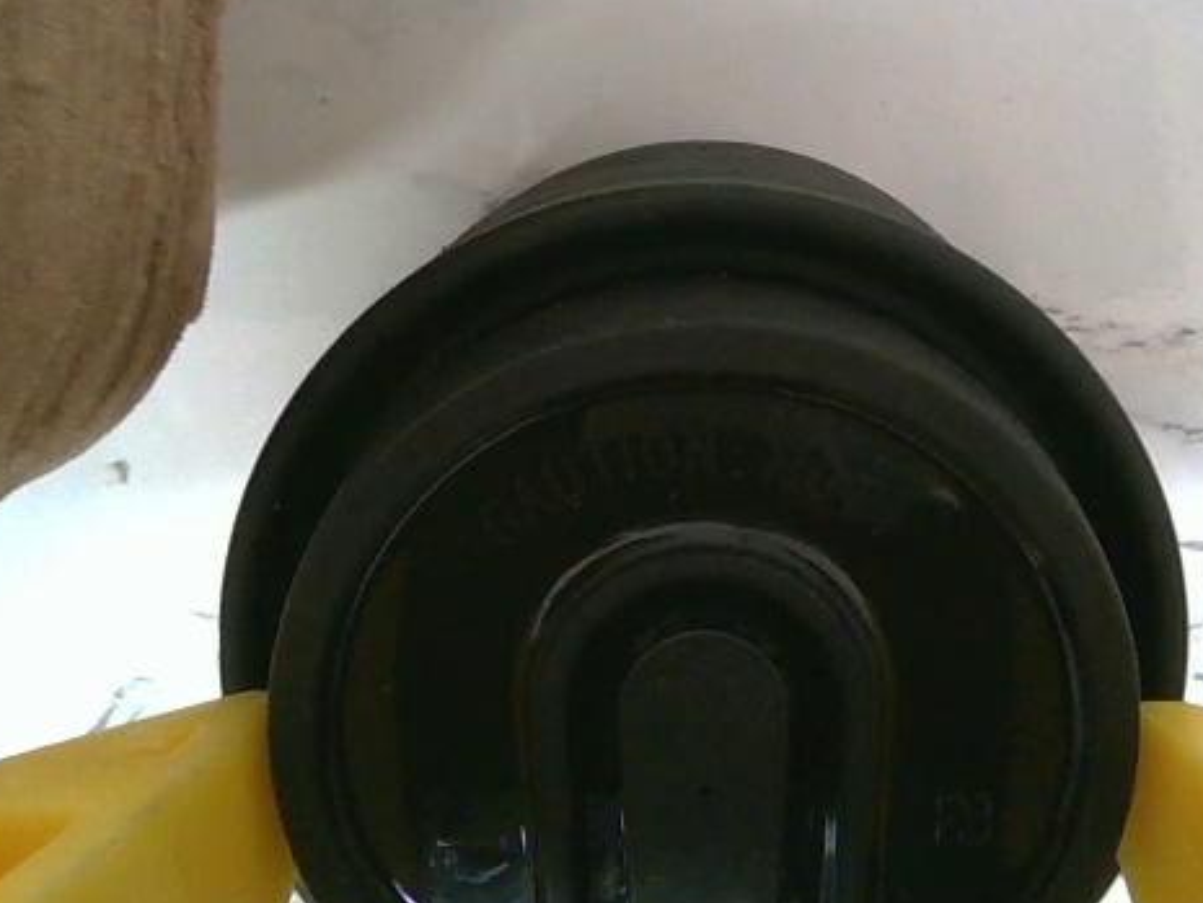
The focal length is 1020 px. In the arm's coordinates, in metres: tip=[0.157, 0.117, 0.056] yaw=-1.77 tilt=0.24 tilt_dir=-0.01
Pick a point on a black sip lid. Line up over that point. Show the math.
Black sip lid: at (707, 508)
Spot straight below the gripper: (710, 744)
Error right in the image ≈ 0.001 m
Error up in the image ≈ 0.027 m
Image right, in the arm's axes = (cos(yaw), sin(yaw)) = (cos(-1.77), sin(-1.77)) = (-0.198, -0.980)
Image up, in the arm's axes = (-sin(yaw), cos(yaw)) = (0.980, -0.198)
Move = error right * image right + error up * image up = 0.001 * (-0.198, -0.980) + 0.027 * (0.980, -0.198) = (0.026, -0.006) m
New position = tip + move = (0.157, 0.117) + (0.026, -0.006) = (0.183, 0.111) m
Distance to move = sqrt(0.026^2 + (-0.006)^2) = 0.027 m
Lined up already (within 0.02 m)? 0.027 >= 0.02, so no
